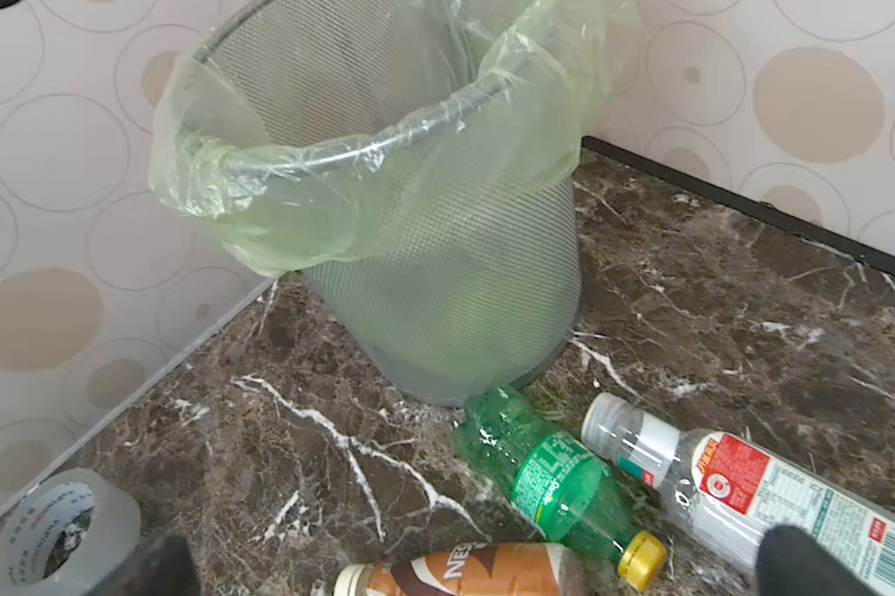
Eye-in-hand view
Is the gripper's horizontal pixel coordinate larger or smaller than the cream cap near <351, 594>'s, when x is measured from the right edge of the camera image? Smaller.
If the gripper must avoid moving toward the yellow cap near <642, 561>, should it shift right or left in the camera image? Left.
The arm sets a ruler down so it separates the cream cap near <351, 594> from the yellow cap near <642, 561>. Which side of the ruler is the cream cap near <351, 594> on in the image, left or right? Left.
